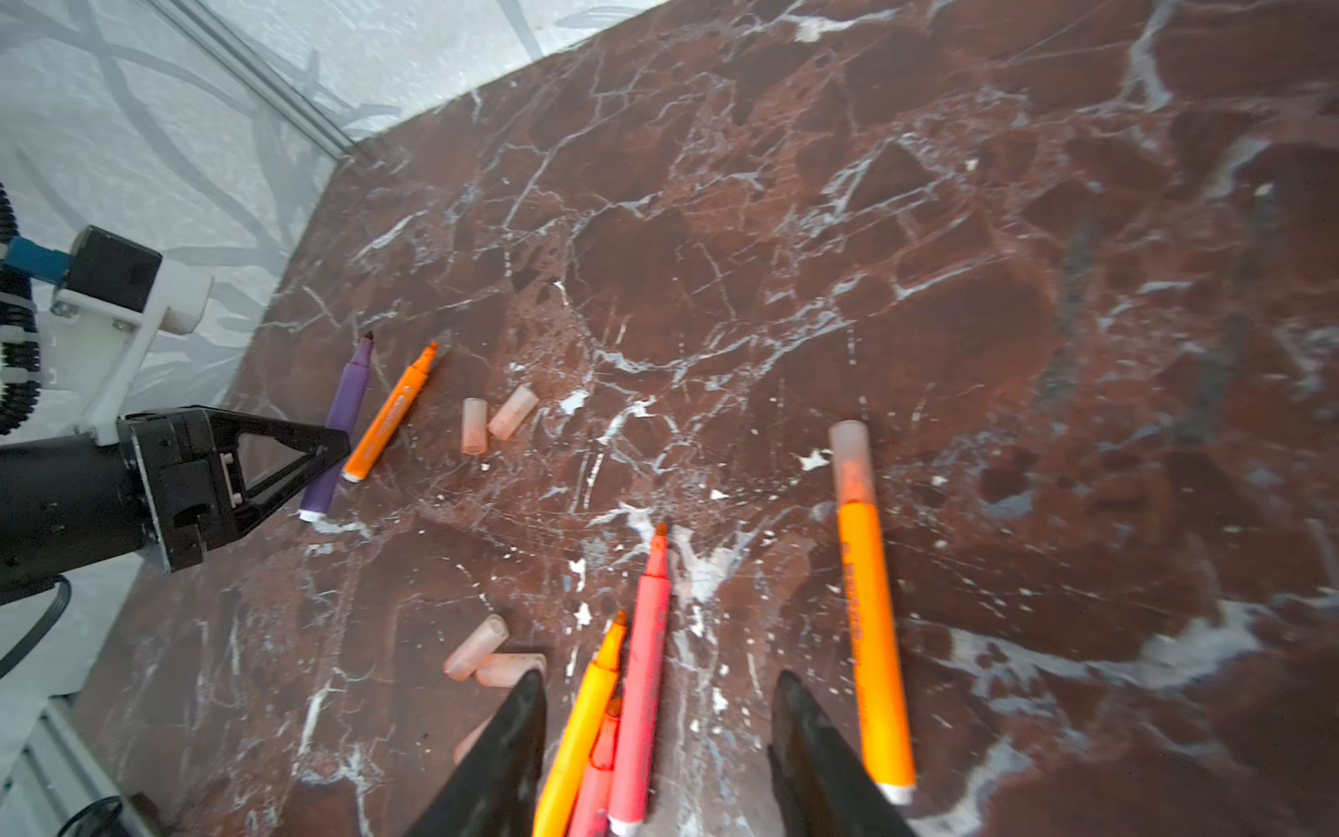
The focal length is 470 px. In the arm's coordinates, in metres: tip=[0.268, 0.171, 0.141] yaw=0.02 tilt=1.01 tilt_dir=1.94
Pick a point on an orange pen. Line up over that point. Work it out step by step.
Orange pen: pixel (586, 710)
Spot straight below the gripper: (795, 677)
Gap right in the picture ≈ -0.094 m
Gap up in the picture ≈ -0.013 m
Picture right, in the arm's axes = (cos(yaw), sin(yaw)) = (cos(0.02), sin(0.02)) = (1.000, 0.020)
Picture up, in the arm's axes = (-sin(yaw), cos(yaw)) = (-0.020, 1.000)
Move = gap right * picture right + gap up * picture up = -0.094 * (1.000, 0.020) + (-0.013) * (-0.020, 1.000) = (-0.094, -0.015) m
New position = tip + move = (0.268, 0.171) + (-0.094, -0.015) = (0.174, 0.156) m
Distance to move = sqrt((-0.094)^2 + (-0.015)^2) = 0.095 m
Lined up to begin with (within 0.02 m)? 0.095 >= 0.02, so no
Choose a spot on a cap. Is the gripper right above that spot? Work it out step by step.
Cap: pixel (849, 457)
Spot straight below the gripper: (795, 677)
Gap right in the picture ≈ 0.039 m
Gap up in the picture ≈ 0.081 m
Picture right, in the arm's axes = (cos(yaw), sin(yaw)) = (cos(0.02), sin(0.02)) = (1.000, 0.020)
Picture up, in the arm's axes = (-sin(yaw), cos(yaw)) = (-0.020, 1.000)
Move = gap right * picture right + gap up * picture up = 0.039 * (1.000, 0.020) + 0.081 * (-0.020, 1.000) = (0.037, 0.082) m
New position = tip + move = (0.268, 0.171) + (0.037, 0.082) = (0.305, 0.253) m
Distance to move = sqrt(0.037^2 + 0.082^2) = 0.090 m
Lined up (within 0.02 m)? 0.090 >= 0.02, so no
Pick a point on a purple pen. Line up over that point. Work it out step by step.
Purple pen: pixel (340, 420)
Spot straight below the gripper: (795, 677)
Gap right in the picture ≈ -0.258 m
Gap up in the picture ≈ 0.141 m
Picture right, in the arm's axes = (cos(yaw), sin(yaw)) = (cos(0.02), sin(0.02)) = (1.000, 0.020)
Picture up, in the arm's axes = (-sin(yaw), cos(yaw)) = (-0.020, 1.000)
Move = gap right * picture right + gap up * picture up = -0.258 * (1.000, 0.020) + 0.141 * (-0.020, 1.000) = (-0.261, 0.136) m
New position = tip + move = (0.268, 0.171) + (-0.261, 0.136) = (0.007, 0.307) m
Distance to move = sqrt((-0.261)^2 + 0.136^2) = 0.294 m
Lined up to begin with (within 0.02 m)? 0.294 >= 0.02, so no
